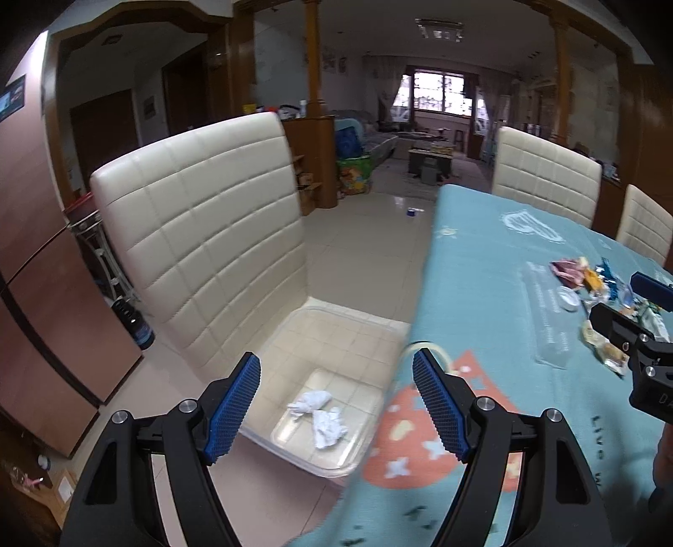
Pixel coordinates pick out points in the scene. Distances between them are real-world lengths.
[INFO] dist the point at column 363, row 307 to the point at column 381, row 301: 0.108 metres
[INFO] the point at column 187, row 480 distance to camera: 0.041 metres
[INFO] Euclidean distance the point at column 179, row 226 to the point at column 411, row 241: 1.718 metres
